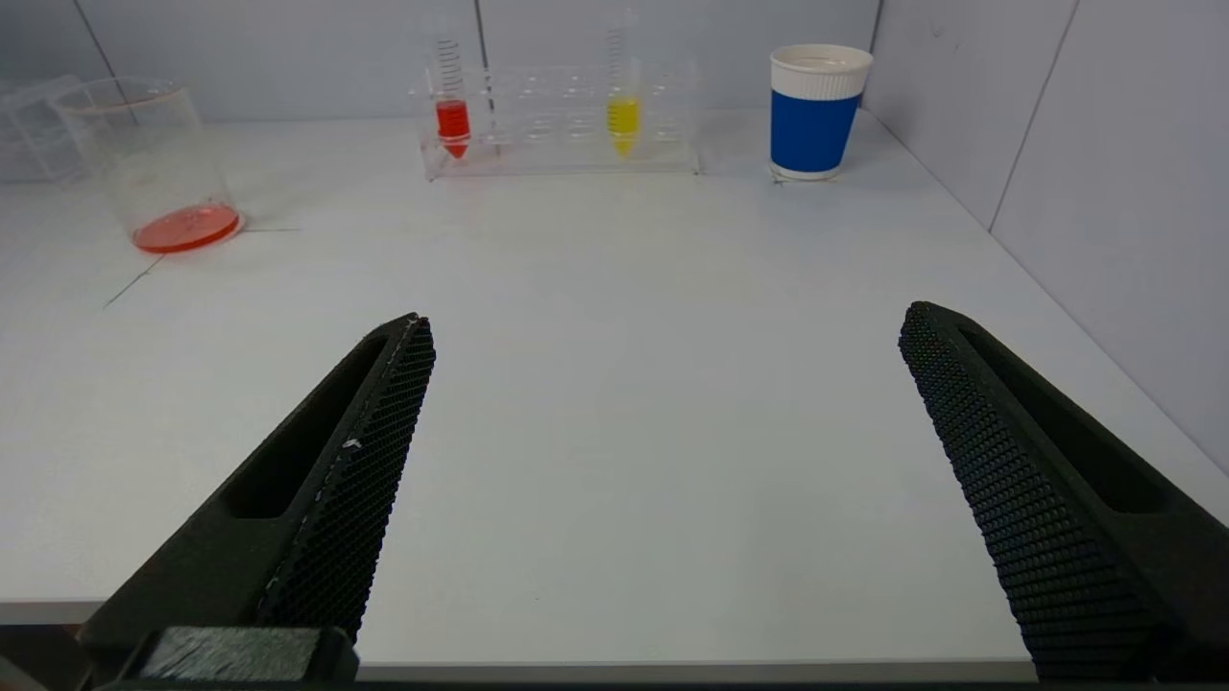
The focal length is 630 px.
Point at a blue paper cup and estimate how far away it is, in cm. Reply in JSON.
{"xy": [821, 70], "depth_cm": 45.7}
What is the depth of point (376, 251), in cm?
44.7
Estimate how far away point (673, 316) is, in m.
0.375
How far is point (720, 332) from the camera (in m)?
0.362
